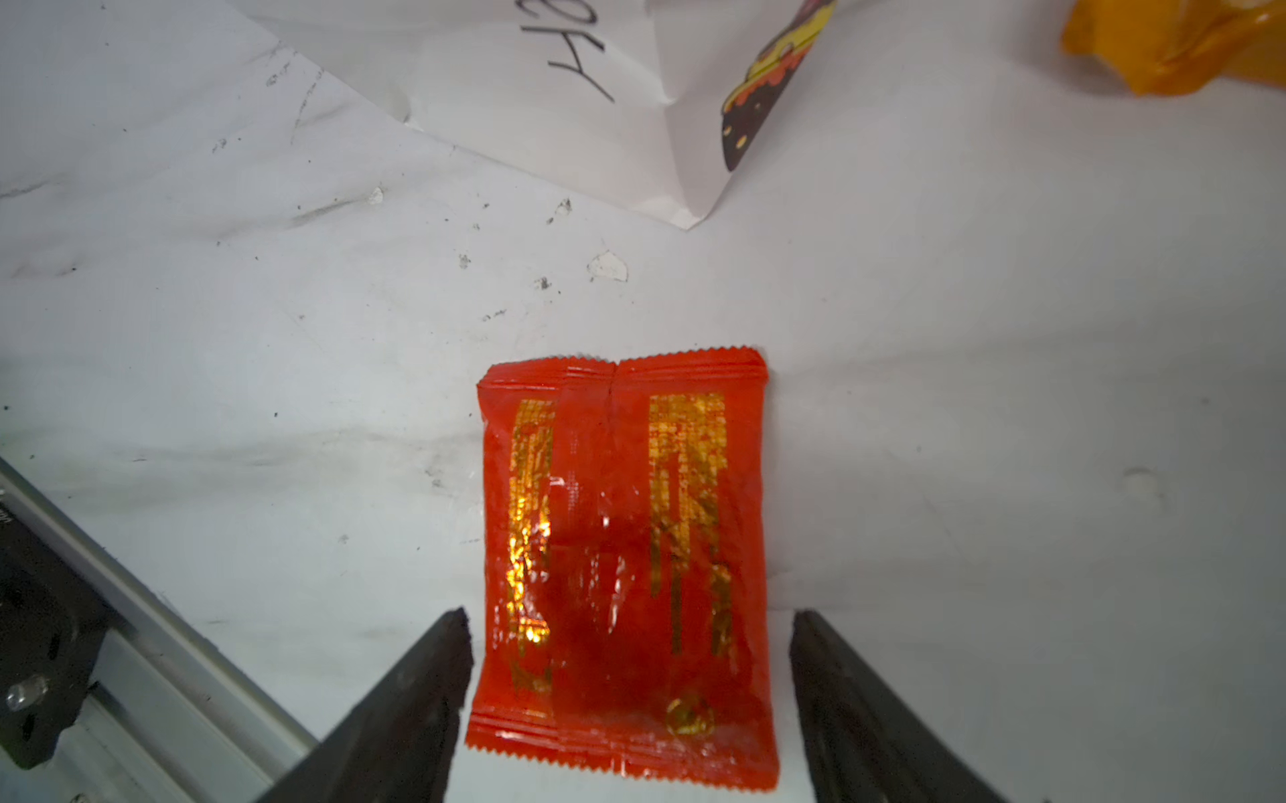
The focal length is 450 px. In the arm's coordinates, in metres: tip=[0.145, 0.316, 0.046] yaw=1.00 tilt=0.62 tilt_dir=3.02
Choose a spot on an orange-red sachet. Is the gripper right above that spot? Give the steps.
Orange-red sachet: at (623, 681)
Going straight down, the gripper lands at: (641, 605)
Error right in the picture ≈ -0.005 m
Error up in the picture ≈ -0.018 m
Picture right, in the arm's axes = (cos(yaw), sin(yaw)) = (cos(1.00), sin(1.00)) = (0.540, 0.841)
Picture up, in the arm's axes = (-sin(yaw), cos(yaw)) = (-0.841, 0.540)
Move = error right × picture right + error up × picture up = -0.005 × (0.540, 0.841) + (-0.018) × (-0.841, 0.540) = (0.012, -0.014) m
Target = tip + move = (0.145, 0.316) + (0.012, -0.014) = (0.157, 0.302) m
Length of the move = √(0.012² + (-0.014)²) = 0.018 m
Lined up (within 0.02 m)? 0.018 < 0.02, so yes
